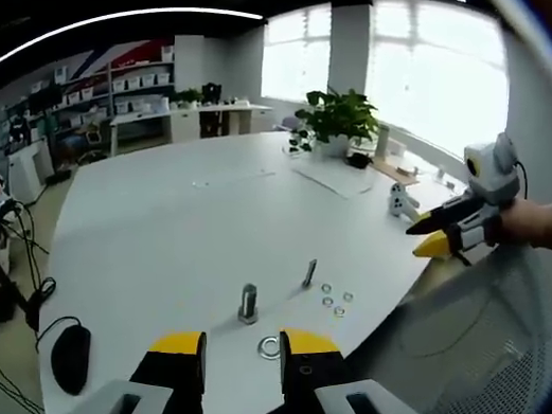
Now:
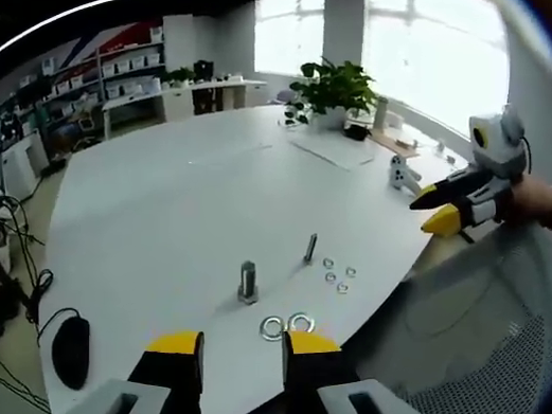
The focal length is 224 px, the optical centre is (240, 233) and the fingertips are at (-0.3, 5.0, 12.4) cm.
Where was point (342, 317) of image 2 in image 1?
[339, 338]
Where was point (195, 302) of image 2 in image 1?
[197, 319]
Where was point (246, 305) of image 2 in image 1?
[246, 325]
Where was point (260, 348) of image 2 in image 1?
[258, 366]
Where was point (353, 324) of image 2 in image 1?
[349, 346]
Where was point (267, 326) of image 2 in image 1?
[265, 345]
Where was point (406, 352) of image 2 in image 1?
[400, 371]
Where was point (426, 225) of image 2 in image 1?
[417, 250]
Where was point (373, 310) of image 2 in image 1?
[369, 332]
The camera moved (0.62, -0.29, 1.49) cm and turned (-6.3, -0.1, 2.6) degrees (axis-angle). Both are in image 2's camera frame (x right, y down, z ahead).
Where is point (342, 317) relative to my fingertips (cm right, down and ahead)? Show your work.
In image 1: (339, 338)
Lens distortion: too large to triangulate
Estimated depth ≈ 28.2 cm
Right of the camera ≈ 14.7 cm
Down from the camera ≈ 12.1 cm
From the fingertips = (right, down, depth) − fingertips = (14.7, 12.1, 28.2) − (-0.3, 5.0, 12.4) = (15.0, 7.1, 15.8) cm
Would the fingertips close on that exact spot? no
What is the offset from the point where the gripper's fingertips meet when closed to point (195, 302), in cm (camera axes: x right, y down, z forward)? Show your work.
In image 1: (197, 319)
Lens distortion: small
Corrected for the turn = (197, 319) rotated by (6.3, 0.1, -2.6) degrees = (202, 294)
Shift in y = 294 − 302 = -8 px, too small to triangulate
Estimated depth ≈ 30.7 cm
Right of the camera ≈ -6.4 cm
Down from the camera ≈ 9.9 cm
From the fingertips = (right, down, depth) − fingertips = (-6.4, 9.9, 30.7) − (-0.3, 5.0, 12.4) = (-6.1, 4.9, 18.3) cm
Would the fingertips close on that exact spot? no
